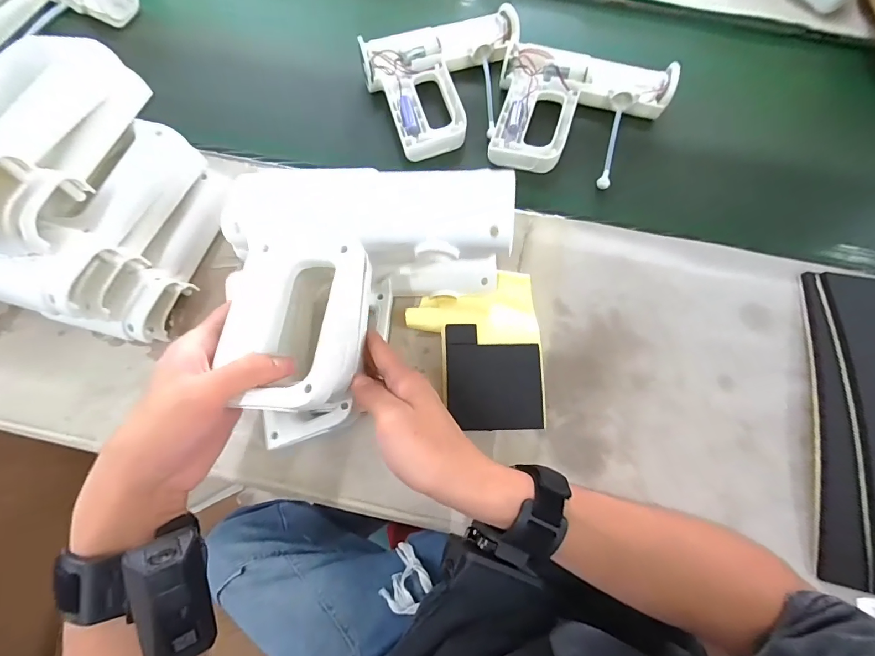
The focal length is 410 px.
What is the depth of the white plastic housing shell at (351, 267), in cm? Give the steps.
Opposite edges: (220, 227), (514, 227)
True size: about 21.6 cm
Size in the image = 514 - 220 = 294 px
Distance from the camera = focal length * true size / size in the image = 410 * 21.6 / 294 = 30.1 cm
